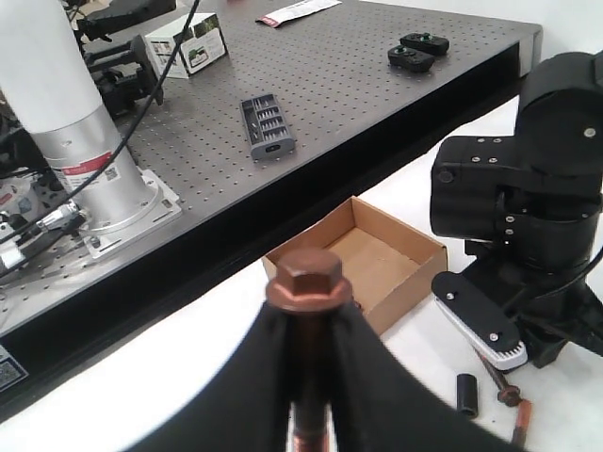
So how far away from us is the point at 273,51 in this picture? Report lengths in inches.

About 41.8 inches from the camera.

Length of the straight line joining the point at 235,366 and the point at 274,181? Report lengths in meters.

Close to 0.571 meters.

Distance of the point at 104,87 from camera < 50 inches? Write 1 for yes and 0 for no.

1

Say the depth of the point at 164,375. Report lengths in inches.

Approximately 19.7 inches.

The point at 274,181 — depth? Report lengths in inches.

Somewhere near 25.6 inches.

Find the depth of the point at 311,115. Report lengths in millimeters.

Somewhere near 776 millimeters.

